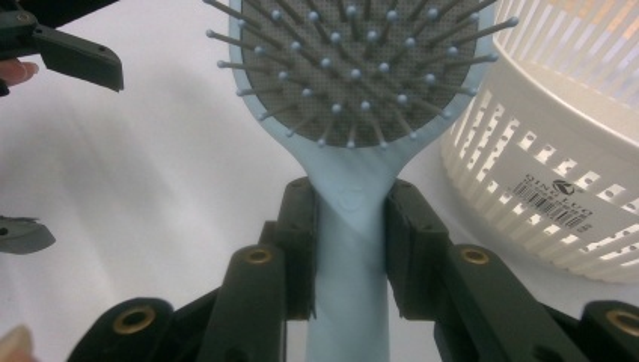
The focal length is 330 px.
**Question:** Which of these is closer to the viewer: the pale blue hairbrush at 350,91 or the point at 525,169? Tell me briefly.
**Answer:** The pale blue hairbrush at 350,91, it seems.

**Question:** depth from camera for the point at 406,196
(in centimetres) Tell me briefly.
**Answer:** Looks like 9 cm.

**Question:** Please estimate how far the point at 525,169 lies from the pale blue hairbrush at 350,91. (in centimetres) Tell me briefly.
**Answer:** Looks like 10 cm.

